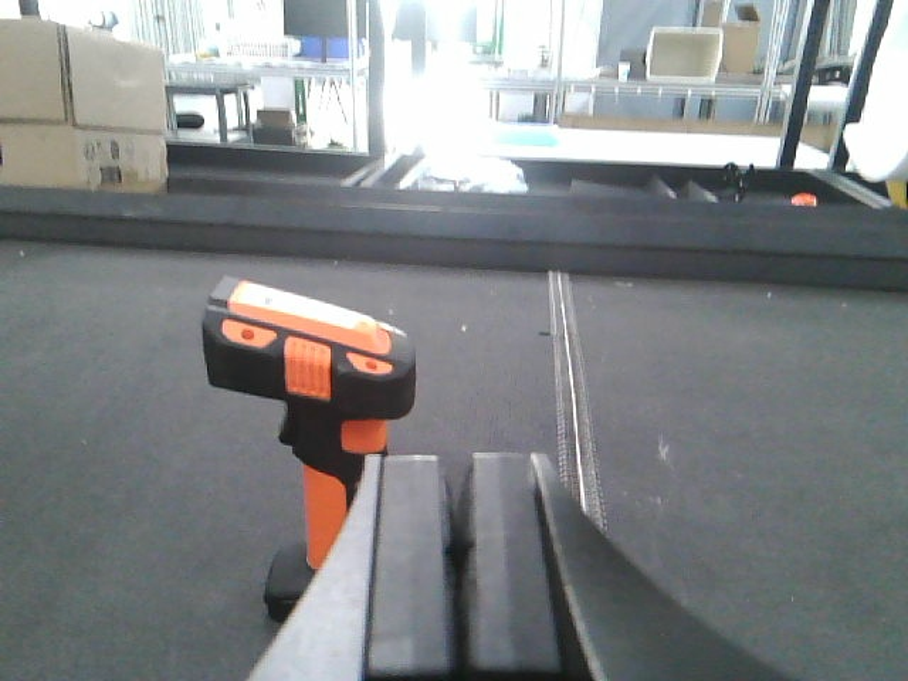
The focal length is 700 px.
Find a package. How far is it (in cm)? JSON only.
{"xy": [43, 155], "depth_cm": 100.1}
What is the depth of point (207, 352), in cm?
31.9
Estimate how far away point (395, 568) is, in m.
0.091
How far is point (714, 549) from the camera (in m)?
0.454
